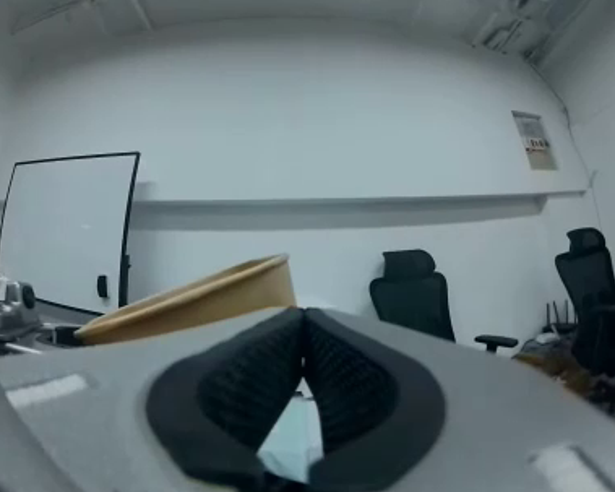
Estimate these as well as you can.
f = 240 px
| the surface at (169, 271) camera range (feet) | 4.6 |
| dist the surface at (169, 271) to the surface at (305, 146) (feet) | 3.7 |
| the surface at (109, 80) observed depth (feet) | 4.3 |
